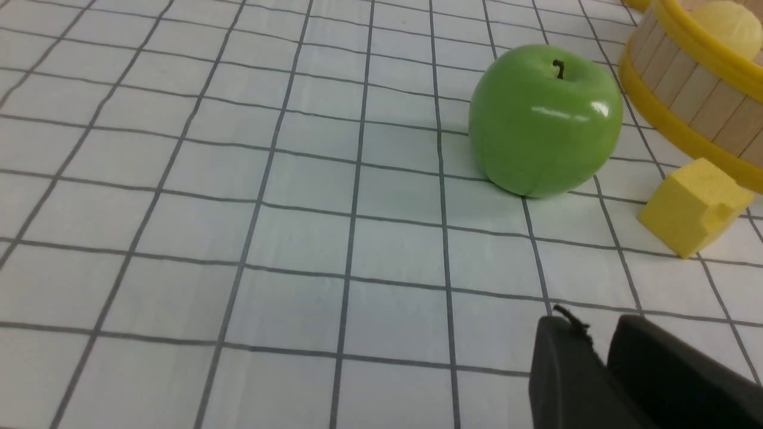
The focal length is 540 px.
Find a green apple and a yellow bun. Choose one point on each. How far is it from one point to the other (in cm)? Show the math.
Green apple: at (546, 103), depth ~ 26.2 cm
Yellow bun: at (724, 18), depth ~ 38.0 cm
Offset in the image plane ~ 18.2 cm
Depth offset = 38.0 - 26.2 = 11.8 cm
Total distance = sqrt(offset in the image plane**2 + depth offset**2) = sqrt(18.2**2 + 11.8**2) = 21.7 cm
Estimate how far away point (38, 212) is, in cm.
24.8
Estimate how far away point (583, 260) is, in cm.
28.6
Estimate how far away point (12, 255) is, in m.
0.232
